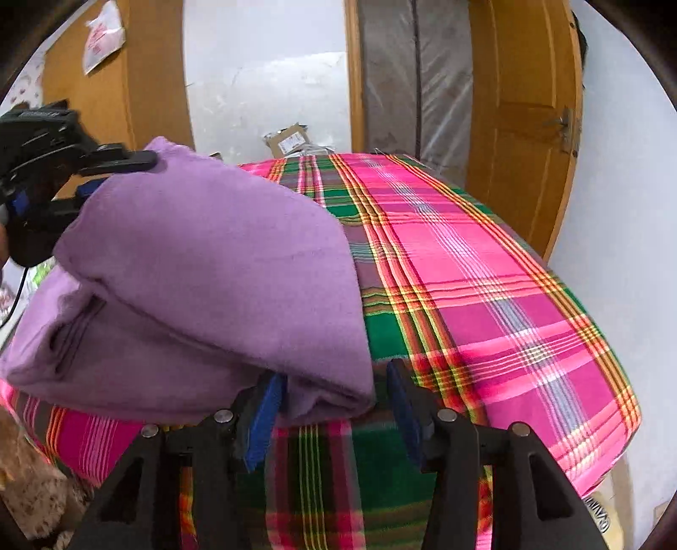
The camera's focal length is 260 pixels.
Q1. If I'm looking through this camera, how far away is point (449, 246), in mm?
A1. 228 mm

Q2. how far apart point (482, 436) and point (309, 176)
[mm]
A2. 478 mm

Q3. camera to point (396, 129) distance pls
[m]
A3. 1.412 m

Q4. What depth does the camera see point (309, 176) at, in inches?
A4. 17.5 in

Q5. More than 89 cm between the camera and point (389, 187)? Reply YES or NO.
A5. NO

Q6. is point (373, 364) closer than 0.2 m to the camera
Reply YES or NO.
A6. YES

